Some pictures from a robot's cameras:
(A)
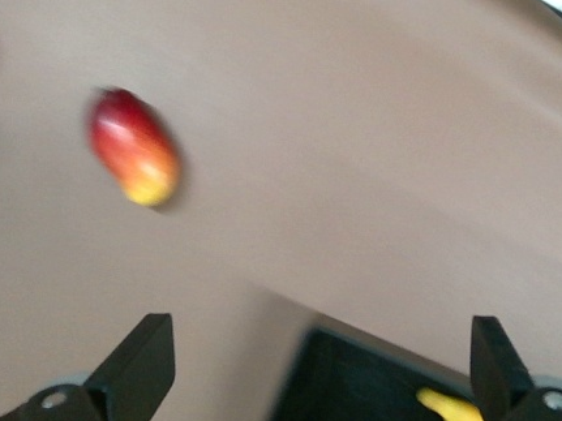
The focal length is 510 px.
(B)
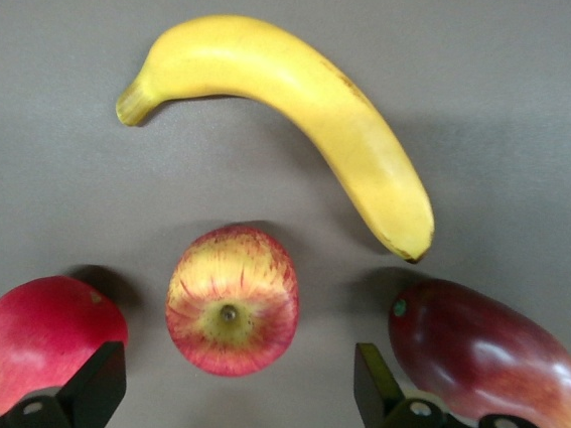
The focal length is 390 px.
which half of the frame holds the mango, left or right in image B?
Right
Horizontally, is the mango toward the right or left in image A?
Left
